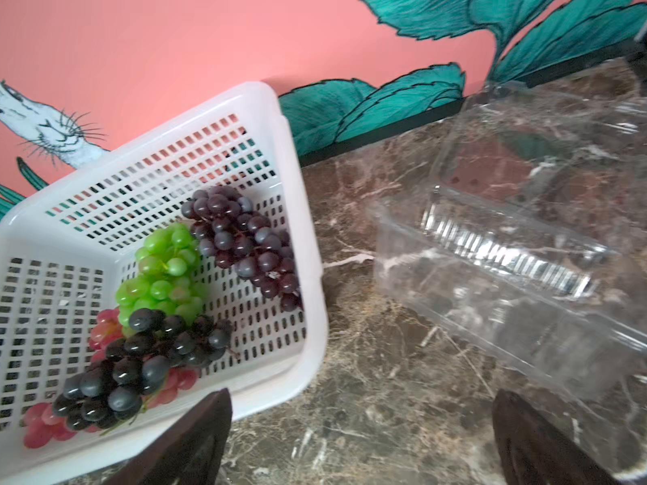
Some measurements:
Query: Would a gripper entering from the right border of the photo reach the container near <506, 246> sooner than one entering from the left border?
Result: yes
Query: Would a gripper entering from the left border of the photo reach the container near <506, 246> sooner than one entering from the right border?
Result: no
